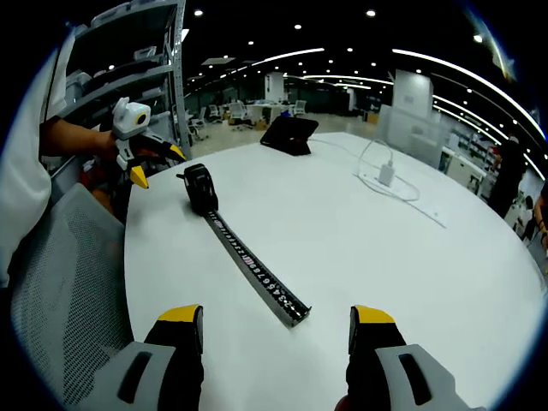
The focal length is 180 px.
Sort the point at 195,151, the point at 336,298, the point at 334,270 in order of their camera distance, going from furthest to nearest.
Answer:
the point at 195,151
the point at 334,270
the point at 336,298

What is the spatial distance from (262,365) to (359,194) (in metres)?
0.38

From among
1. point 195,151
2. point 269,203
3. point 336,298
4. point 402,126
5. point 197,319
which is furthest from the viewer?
point 195,151

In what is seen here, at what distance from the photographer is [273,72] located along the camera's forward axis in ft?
14.24

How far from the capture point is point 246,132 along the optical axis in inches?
148.53

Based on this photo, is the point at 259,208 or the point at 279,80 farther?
the point at 279,80

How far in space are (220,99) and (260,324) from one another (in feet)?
19.99

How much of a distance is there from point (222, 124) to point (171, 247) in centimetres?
530.7

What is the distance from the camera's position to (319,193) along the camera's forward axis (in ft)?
1.27

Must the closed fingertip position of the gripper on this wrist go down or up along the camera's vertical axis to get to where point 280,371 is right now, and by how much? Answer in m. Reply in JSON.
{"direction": "down", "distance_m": 0.086}

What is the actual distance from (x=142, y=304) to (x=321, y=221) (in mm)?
312

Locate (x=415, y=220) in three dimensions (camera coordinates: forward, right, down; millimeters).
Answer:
(313, 306, 3)

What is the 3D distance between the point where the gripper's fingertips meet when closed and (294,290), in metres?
0.09

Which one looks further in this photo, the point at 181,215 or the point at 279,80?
the point at 279,80

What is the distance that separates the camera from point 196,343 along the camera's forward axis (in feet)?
0.21

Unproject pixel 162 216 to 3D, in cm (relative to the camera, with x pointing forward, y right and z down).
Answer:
(32.7, -24.0, -0.6)

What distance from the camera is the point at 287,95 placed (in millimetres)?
4787

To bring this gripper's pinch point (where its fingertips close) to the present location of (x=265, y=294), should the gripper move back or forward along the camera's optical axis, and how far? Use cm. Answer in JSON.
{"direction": "forward", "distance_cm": 6.9}

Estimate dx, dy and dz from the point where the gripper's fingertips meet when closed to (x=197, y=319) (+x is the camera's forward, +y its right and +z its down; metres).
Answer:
(-0.045, -0.047, -0.007)

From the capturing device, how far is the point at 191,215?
32.7 cm

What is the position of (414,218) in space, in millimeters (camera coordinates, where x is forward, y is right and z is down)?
(318, 308, 0)

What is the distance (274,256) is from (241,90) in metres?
6.13

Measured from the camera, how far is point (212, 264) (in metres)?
0.24

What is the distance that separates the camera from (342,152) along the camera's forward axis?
0.63 metres

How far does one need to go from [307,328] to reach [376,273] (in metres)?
0.12

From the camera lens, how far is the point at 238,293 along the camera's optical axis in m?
0.20

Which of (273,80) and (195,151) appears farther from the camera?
(273,80)
